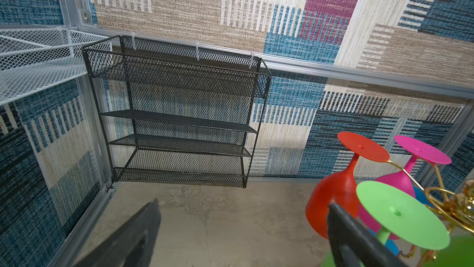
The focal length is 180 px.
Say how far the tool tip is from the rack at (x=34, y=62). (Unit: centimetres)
40.8 centimeters.
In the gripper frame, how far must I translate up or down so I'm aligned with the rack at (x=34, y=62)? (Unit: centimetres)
2.6 centimeters up.
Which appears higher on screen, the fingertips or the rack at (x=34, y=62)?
The rack at (x=34, y=62).
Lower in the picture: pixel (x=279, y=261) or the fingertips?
Pixel (x=279, y=261).
